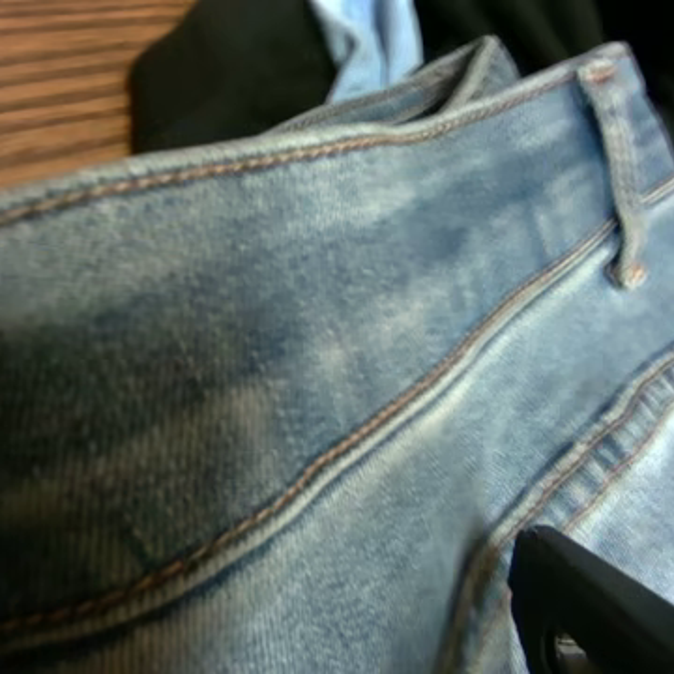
* **wrist-cam fingertip alignment to the denim at (388, 34):** right: 2.4 cm, up: 7.7 cm
* **TCP to the denim at (388, 34) along tool axis:** 11.0 cm
